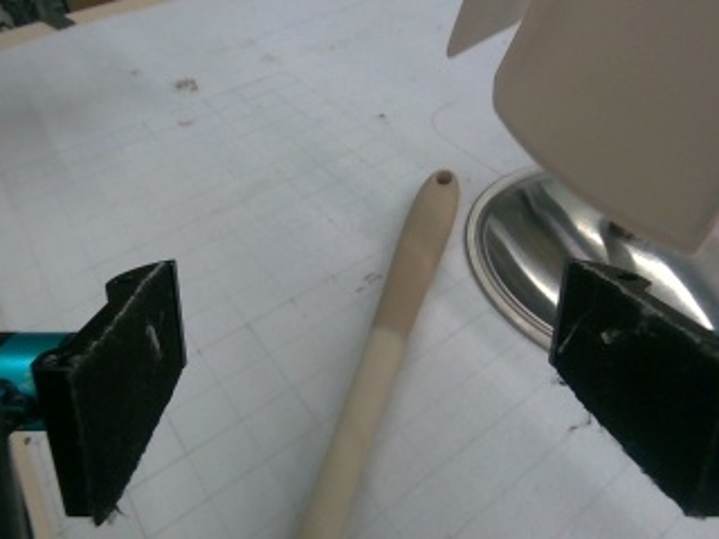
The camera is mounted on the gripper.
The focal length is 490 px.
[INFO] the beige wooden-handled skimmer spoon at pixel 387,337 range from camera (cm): 19.8
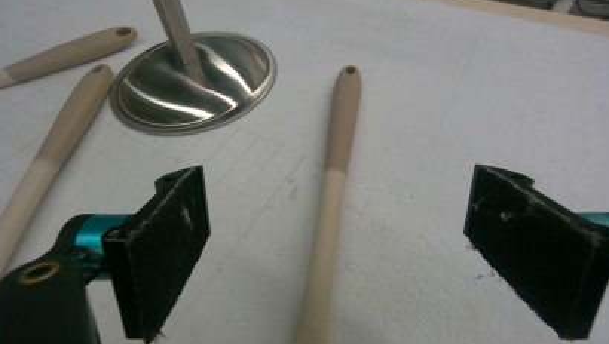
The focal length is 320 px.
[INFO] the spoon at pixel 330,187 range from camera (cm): 20.6
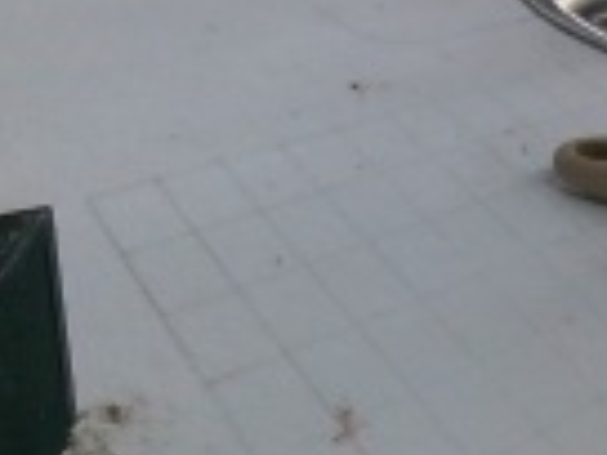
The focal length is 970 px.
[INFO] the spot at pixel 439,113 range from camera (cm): 31.0
